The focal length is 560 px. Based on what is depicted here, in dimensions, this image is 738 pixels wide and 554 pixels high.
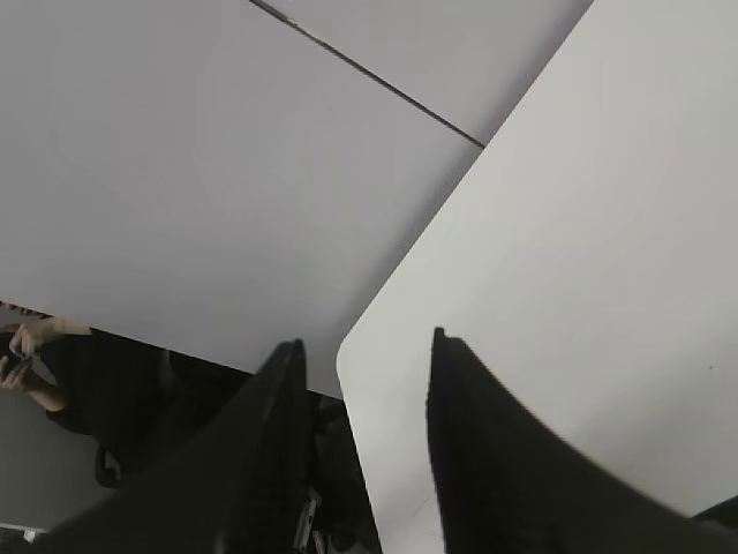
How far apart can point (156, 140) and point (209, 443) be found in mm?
538

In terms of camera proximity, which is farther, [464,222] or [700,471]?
[464,222]

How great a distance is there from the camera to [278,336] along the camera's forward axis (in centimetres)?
75.4

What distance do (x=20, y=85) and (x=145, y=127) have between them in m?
0.108

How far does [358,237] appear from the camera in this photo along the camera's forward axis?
0.685 metres

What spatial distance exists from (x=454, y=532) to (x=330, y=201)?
0.561 m

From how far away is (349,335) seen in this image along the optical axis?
28.99 inches

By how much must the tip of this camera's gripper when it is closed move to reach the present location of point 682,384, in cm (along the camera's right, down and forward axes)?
(19.3, 5.4, 23.2)

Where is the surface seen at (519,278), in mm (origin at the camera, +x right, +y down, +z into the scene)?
(133, 20, 511)

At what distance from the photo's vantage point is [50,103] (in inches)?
20.59

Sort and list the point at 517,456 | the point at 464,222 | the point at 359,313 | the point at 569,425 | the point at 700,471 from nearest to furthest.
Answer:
the point at 517,456 < the point at 700,471 < the point at 569,425 < the point at 464,222 < the point at 359,313

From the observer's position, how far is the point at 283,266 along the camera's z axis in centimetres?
68.6

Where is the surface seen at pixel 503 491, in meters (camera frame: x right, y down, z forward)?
(0.016, 0.029, 0.069)

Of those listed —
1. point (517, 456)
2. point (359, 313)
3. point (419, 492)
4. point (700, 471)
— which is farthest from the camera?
point (359, 313)

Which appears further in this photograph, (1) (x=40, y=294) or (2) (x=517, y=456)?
(1) (x=40, y=294)

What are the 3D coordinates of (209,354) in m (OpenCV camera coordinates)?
(-0.214, 0.130, 0.749)

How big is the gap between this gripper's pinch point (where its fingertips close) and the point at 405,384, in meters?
0.481

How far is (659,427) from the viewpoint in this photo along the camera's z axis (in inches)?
13.96

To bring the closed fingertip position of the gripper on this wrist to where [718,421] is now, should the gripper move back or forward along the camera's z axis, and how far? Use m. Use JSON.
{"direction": "forward", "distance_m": 0.205}

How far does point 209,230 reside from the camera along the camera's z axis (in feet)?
2.083

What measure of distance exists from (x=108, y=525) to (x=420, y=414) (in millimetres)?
505

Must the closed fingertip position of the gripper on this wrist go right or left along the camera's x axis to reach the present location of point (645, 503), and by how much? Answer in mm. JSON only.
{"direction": "right", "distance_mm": 33}

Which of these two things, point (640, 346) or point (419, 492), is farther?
point (419, 492)

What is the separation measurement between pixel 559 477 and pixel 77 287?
67.6cm

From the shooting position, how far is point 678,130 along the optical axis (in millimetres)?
431

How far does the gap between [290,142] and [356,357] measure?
0.895 feet

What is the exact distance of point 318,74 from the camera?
560mm
